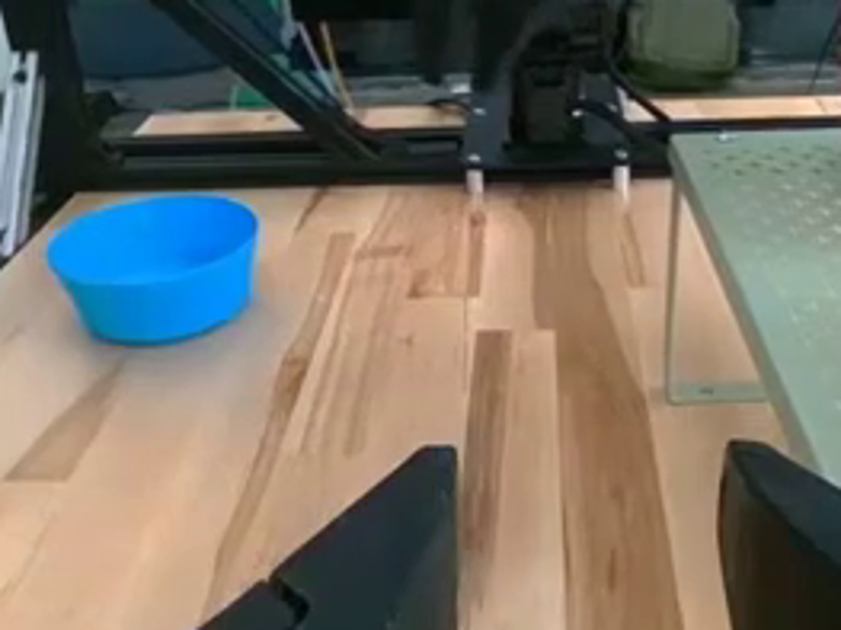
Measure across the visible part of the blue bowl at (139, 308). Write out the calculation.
Actual size: about 10.2 cm
Opposite edges: (65, 284), (255, 257)
Size in the image = sqrt((255 - 65)^2 + (284 - 257)^2) = 192 px
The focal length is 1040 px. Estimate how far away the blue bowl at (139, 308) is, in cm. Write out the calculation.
Depth = focal length * actual size / size in the image = 1040 * 10.2 / 192 = 55.2 cm
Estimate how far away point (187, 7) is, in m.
0.730
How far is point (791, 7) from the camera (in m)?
3.743
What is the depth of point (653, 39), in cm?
350.1
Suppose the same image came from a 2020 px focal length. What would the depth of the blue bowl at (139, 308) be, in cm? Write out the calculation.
Depth = focal length * actual size / size in the image = 2020 * 10.2 / 192 = 107.3 cm
